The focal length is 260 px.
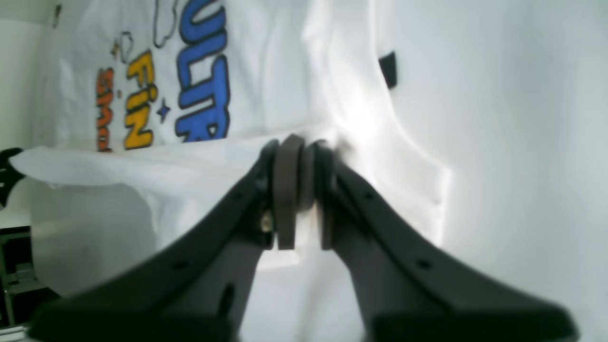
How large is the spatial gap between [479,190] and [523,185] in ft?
0.052

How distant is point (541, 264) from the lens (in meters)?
0.105

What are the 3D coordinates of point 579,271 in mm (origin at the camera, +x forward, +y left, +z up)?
(98, -106, -39)

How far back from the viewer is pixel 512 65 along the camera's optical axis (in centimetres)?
11.1

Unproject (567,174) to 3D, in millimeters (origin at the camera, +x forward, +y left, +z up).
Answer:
(101, -104, -1)

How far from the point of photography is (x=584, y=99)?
0.098 m

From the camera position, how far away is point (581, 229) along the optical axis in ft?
0.323

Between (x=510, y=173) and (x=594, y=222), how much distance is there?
32mm

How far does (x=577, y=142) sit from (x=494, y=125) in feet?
0.092

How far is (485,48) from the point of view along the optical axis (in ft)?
0.384

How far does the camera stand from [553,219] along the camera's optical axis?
0.103m

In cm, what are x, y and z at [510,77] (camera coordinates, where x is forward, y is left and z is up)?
(11.2, -8.9, 4.1)

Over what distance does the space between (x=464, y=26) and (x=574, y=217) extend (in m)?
0.094

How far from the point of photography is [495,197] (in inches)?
4.51

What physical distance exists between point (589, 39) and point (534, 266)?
0.300ft

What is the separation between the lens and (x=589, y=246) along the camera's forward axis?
0.318 feet

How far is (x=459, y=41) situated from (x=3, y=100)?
1.011 m

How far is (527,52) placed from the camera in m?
0.108
